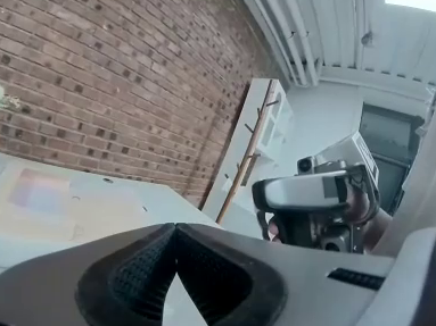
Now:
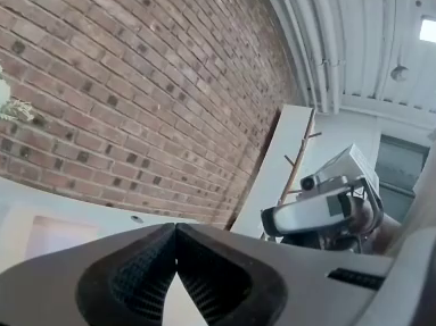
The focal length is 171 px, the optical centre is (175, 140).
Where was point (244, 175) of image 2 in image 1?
[216, 146]
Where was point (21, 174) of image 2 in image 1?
[17, 150]
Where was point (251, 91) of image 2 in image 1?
[212, 68]
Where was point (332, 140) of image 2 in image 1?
[311, 111]
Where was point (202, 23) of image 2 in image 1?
[151, 14]
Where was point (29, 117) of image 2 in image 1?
[17, 106]
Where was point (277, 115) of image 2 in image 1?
[246, 88]
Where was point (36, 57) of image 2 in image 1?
[19, 64]
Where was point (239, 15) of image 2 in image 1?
[192, 0]
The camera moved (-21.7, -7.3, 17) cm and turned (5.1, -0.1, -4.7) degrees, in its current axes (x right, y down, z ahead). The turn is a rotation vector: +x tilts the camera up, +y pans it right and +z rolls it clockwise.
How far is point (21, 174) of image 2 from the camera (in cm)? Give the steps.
In image 1: (17, 150)
Lens distortion: too large to triangulate
Depth by eye ~ 46.6 cm
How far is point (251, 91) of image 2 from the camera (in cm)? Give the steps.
In image 1: (212, 68)
Lens distortion: too large to triangulate
Depth by eye ~ 116.5 cm
